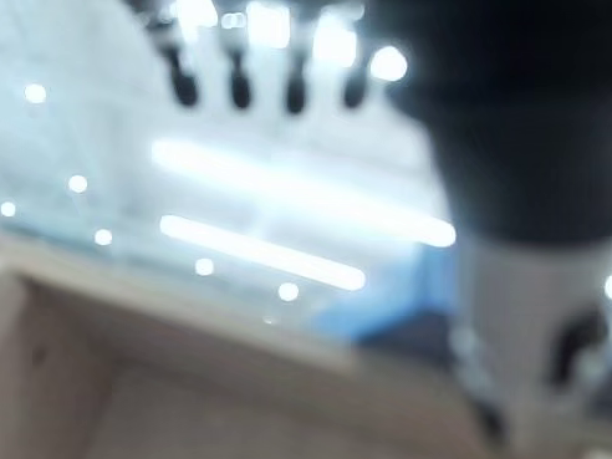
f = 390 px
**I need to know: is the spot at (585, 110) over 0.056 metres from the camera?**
yep

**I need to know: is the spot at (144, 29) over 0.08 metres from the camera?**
yep

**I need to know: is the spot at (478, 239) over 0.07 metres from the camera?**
yep

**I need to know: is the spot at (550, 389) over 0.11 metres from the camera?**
yep

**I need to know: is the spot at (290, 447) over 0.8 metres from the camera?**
nope

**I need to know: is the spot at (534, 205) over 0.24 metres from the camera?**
nope

